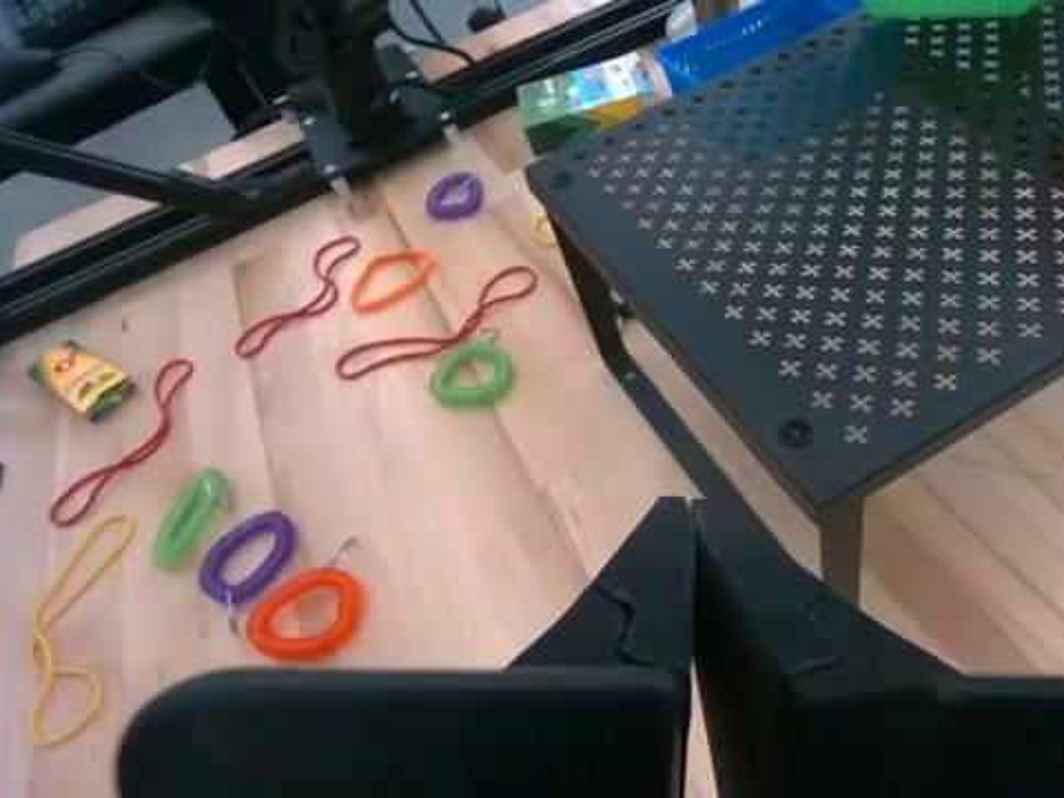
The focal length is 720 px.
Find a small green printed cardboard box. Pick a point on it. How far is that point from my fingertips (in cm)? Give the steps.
Where the fingertips would meet: at (699, 526), depth ≈ 10.9 cm
Small green printed cardboard box: at (599, 96), depth ≈ 57.9 cm
Forward = object depth − fingertip depth = 57.9 − 10.9 = 47.0 cm
Right of the fingertips ≈ -3.5 cm
Down from the fingertips ≈ -26.7 cm
Distance = √(forward² + right² + down²) = √(47.0² + (-3.5)² + (-26.7)²) = 54.2 cm
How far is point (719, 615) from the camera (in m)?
0.081
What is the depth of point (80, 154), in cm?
53.3
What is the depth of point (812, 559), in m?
0.327
